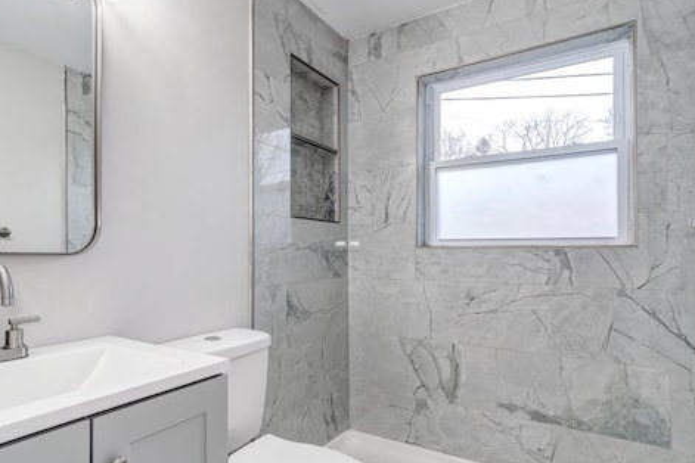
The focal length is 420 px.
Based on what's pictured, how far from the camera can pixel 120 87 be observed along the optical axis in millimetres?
1219

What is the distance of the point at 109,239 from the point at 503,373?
5.70 feet

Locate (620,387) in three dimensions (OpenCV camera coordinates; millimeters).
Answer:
(1081, 629, 1781)

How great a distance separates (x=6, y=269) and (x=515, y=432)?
2037 mm

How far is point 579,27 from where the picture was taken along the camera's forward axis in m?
1.93

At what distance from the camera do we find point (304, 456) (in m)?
1.33

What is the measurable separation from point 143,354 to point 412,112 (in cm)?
179

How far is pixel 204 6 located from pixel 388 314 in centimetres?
164

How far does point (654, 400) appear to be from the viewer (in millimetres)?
1726

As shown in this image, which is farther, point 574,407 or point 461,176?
point 461,176

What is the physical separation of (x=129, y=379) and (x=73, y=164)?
652 millimetres

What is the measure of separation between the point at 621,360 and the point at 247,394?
149cm

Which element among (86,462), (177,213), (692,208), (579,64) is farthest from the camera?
(579,64)

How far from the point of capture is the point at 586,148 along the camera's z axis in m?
1.96

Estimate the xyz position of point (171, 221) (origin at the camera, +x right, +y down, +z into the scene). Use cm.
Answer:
(-59, -3, 136)

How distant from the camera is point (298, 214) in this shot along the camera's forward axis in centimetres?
207

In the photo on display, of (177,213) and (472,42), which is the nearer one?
(177,213)

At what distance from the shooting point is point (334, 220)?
90.4 inches

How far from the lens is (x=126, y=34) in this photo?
1248mm

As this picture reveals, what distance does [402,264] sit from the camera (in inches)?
88.4

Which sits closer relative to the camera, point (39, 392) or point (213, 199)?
point (39, 392)

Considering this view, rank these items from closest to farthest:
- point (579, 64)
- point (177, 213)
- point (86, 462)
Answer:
point (86, 462) < point (177, 213) < point (579, 64)

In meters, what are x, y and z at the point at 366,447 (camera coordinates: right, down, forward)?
(0.09, 1.15, 2.21)
